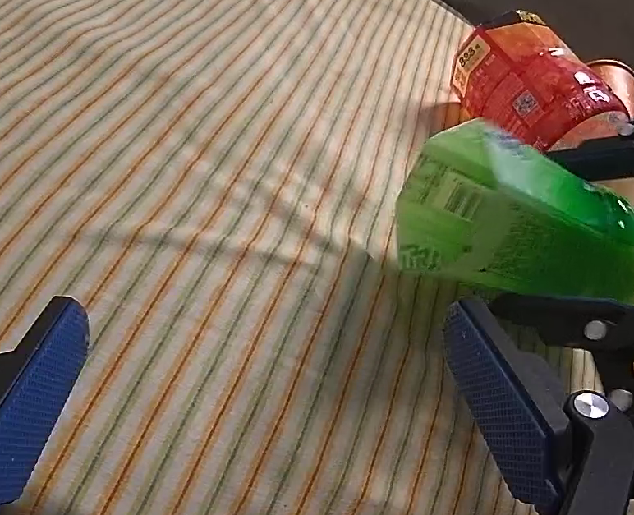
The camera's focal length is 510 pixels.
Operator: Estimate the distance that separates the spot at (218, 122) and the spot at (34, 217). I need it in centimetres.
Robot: 9.5 cm.
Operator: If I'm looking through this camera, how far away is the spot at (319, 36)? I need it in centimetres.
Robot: 29.6 cm.
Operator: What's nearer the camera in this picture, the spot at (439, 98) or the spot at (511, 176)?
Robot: The spot at (511, 176).
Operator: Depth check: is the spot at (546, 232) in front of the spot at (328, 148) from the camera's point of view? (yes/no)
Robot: Yes.
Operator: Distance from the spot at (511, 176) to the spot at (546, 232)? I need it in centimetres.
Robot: 2.5 cm.
